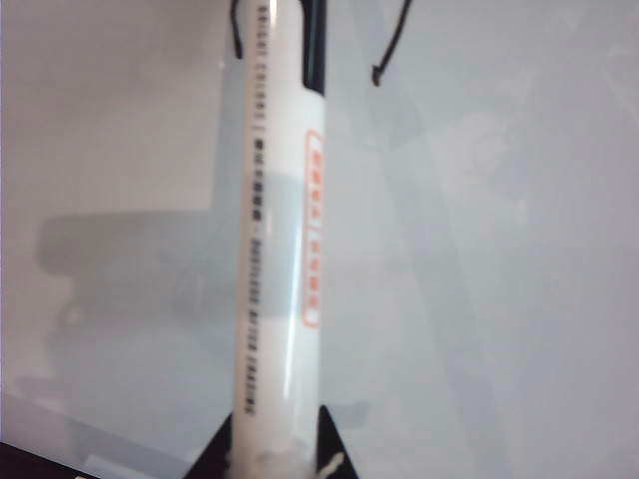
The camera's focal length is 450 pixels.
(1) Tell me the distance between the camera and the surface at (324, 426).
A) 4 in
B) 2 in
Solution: A
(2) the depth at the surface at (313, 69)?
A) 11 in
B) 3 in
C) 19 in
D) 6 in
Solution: B
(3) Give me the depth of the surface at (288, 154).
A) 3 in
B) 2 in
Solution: A
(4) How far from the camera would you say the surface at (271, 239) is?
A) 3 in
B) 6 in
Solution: A
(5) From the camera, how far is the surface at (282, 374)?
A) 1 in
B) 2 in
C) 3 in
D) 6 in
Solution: C
